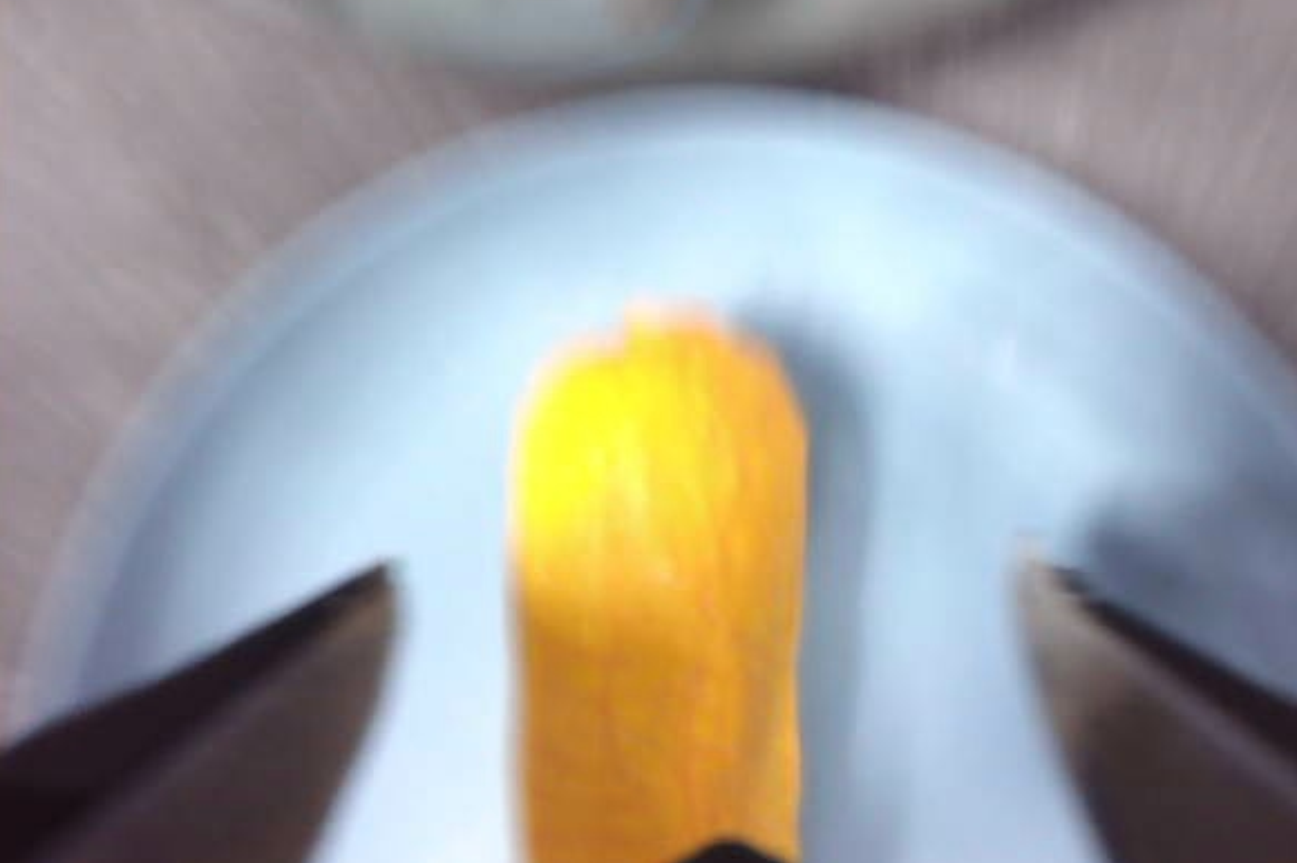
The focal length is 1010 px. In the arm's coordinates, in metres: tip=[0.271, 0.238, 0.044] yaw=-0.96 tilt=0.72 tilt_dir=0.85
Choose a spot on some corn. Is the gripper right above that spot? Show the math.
Corn: pixel (656, 598)
Where the gripper would land: (712, 585)
Error right in the picture ≈ -0.004 m
Error up in the picture ≈ -0.004 m
Picture right, in the arm's axes = (cos(yaw), sin(yaw)) = (cos(-0.96), sin(-0.96)) = (0.574, -0.819)
Picture up, in the arm's axes = (-sin(yaw), cos(yaw)) = (0.819, 0.574)
Move = error right × picture right + error up × picture up = -0.004 × (0.574, -0.819) + (-0.004) × (0.819, 0.574) = (-0.006, 0.001) m
Target = tip + move = (0.271, 0.238) + (-0.006, 0.001) = (0.265, 0.239) m
Distance to move = √((-0.006)² + 0.001²) = 0.006 m
Lined up (within 0.02 m)? 0.006 < 0.02, so yes
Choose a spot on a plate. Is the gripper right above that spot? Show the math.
Plate: pixel (1054, 372)
Where the gripper would land: (712, 585)
Error right in the picture ≈ 0.049 m
Error up in the picture ≈ 0.034 m
Picture right, in the arm's axes = (cos(yaw), sin(yaw)) = (cos(-0.96), sin(-0.96)) = (0.574, -0.819)
Picture up, in the arm's axes = (-sin(yaw), cos(yaw)) = (0.819, 0.574)
Move = error right × picture right + error up × picture up = 0.049 × (0.574, -0.819) + 0.034 × (0.819, 0.574) = (0.056, -0.021) m
Target = tip + move = (0.271, 0.238) + (0.056, -0.021) = (0.327, 0.217) m
Distance to move = √(0.056² + (-0.021)²) = 0.060 m
Lined up (within 0.02 m)? 0.060 ≥ 0.02, so no
